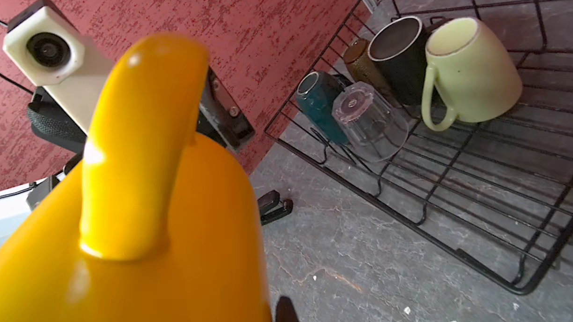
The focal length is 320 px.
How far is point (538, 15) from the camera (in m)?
0.403
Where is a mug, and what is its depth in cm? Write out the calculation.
Position in the image: (473, 75)
Edge pixels: (453, 19), (476, 122)
Size in the image = √((476 − 453)² + (122 − 19)²) = 106 px
True size ≈ 12.2 cm
Distance = focal length × true size / size in the image = 320 × 12.2 / 106 = 36.8 cm
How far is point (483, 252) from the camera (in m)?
0.345
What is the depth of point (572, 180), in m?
0.316
